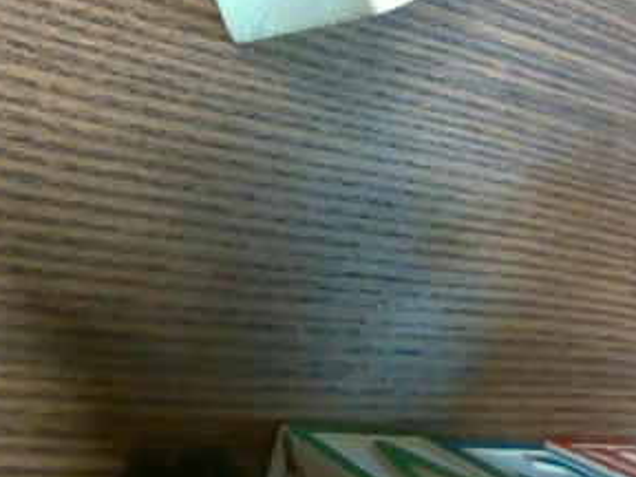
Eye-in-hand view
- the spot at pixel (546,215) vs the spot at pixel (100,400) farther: The spot at pixel (546,215)
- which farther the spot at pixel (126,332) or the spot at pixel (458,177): The spot at pixel (458,177)
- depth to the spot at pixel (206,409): 10.1 centimetres
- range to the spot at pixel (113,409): 9.2 centimetres
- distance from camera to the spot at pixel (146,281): 9.3 centimetres
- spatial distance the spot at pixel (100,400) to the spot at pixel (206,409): 1.6 centimetres
